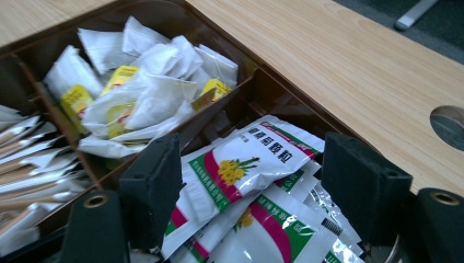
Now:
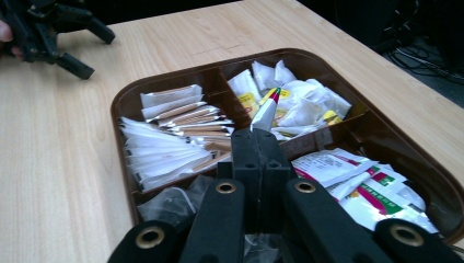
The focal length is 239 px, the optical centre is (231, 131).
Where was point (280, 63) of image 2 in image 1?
[132, 20]
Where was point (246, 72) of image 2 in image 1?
[70, 51]
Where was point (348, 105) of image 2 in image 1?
[234, 66]
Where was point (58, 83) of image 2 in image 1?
out of view
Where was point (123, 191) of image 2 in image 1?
out of view
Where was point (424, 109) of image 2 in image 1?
[346, 40]
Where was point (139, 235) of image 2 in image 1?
on the gripper
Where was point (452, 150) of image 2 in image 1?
[382, 89]
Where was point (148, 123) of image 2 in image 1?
out of view
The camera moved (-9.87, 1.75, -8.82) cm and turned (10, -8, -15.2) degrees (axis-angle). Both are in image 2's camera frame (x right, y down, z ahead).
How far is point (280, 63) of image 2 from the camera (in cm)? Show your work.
In image 1: (132, 20)
Lens distortion: small
Without the rotation = (132, 20) rotated by (-10, 8, 15.2) degrees = (198, 55)
Disparity in x = 198 − 280 = -82 px
Pixels from centre = 198 − 231 = -33 px
Depth = (focal length × move right − pixels from centre × move ahead) ÷ disparity = (239 × (-9.87) − (-33) × (-8.82)) ÷ (-82) = (-2358.93 − 291.06) ÷ (-82) = -2649.99 ÷ (-82) = 32.3 cm
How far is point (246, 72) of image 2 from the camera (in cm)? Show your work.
In image 1: (70, 51)
Lens distortion: small
Without the rotation = (70, 51) rotated by (-10, 8, 15.2) degrees = (139, 69)
Disparity in x = 139 − 246 = -107 px
Pixels from centre = 139 − 231 = -92 px
Depth = (focal length × move right − pixels from centre × move ahead) ÷ disparity = (239 × (-9.87) − (-92) × (-8.82)) ÷ (-107) = (-2358.93 − 811.44) ÷ (-107) = -3170.37 ÷ (-107) = 29.6 cm
